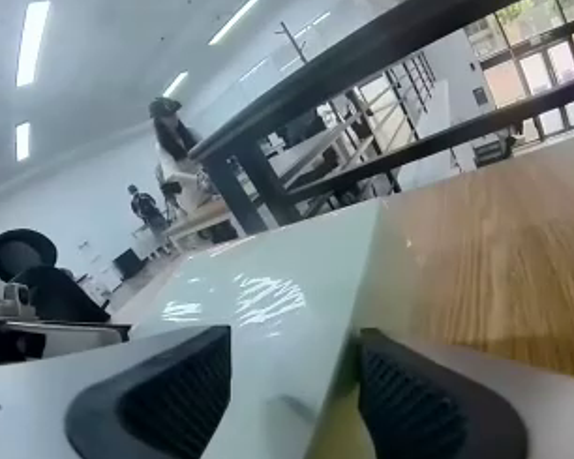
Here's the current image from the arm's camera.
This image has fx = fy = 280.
**closest to cam between pixel [229, 201] and pixel [222, 66]?**
pixel [229, 201]

**Which one is closer up, pixel [105, 70] or pixel [278, 103]?**
pixel [278, 103]

**Is it the case that pixel [483, 287] lies farther from the camera than pixel [120, 12]?**
no

**I want to know how far pixel [229, 201] is from pixel [120, 12].**
4.33 meters

